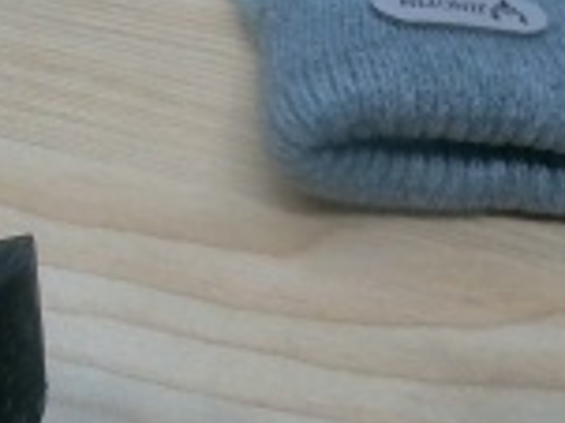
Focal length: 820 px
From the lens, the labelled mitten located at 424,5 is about 0.170 metres away.
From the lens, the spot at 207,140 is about 0.185 metres away.
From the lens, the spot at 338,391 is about 0.141 metres away.
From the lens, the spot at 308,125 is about 0.150 metres away.
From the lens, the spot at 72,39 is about 0.207 metres away.
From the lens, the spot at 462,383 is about 0.144 metres away.
